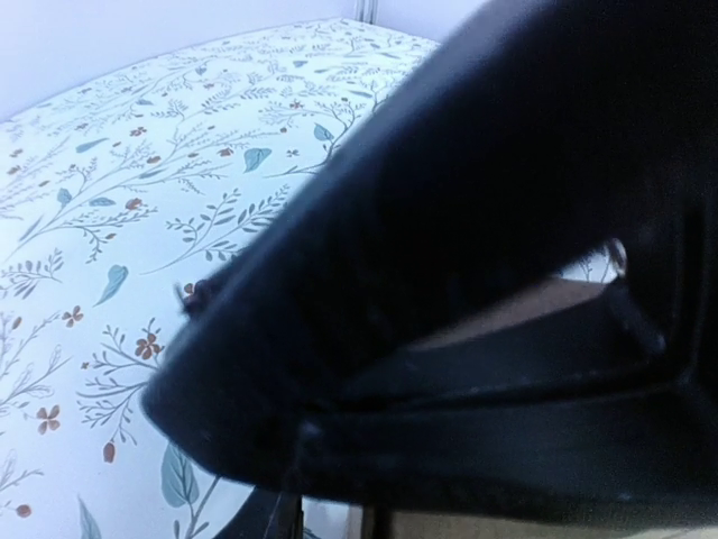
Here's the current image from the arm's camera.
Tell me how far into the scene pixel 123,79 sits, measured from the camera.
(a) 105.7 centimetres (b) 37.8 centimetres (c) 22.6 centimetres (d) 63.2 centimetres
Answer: b
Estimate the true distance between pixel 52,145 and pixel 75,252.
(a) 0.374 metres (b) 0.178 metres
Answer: b
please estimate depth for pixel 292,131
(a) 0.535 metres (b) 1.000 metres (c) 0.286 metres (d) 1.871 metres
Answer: c
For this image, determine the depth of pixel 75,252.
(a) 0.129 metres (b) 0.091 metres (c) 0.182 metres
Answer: c
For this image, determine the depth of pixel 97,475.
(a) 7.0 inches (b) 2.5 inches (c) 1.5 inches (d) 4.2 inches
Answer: d
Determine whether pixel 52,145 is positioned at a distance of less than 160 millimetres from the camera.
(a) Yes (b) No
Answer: b
